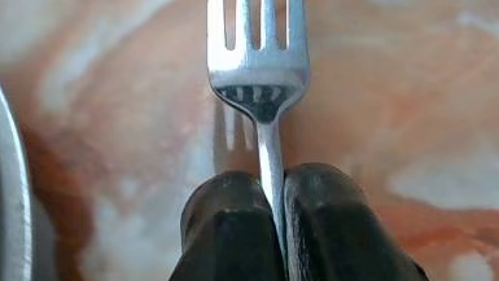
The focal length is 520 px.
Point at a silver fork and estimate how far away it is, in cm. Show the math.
Pixel: (263, 80)
Edges: (210, 82), (307, 82)
Size in pixels = 307 - 210 = 97 px
Actual size ≈ 2.4 cm
Depth = focal length · actual size / size in pixels = 520 · 2.4 / 97 = 12.9 cm
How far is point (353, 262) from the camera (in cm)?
6.4
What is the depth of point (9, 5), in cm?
16.8
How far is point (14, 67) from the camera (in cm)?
15.7
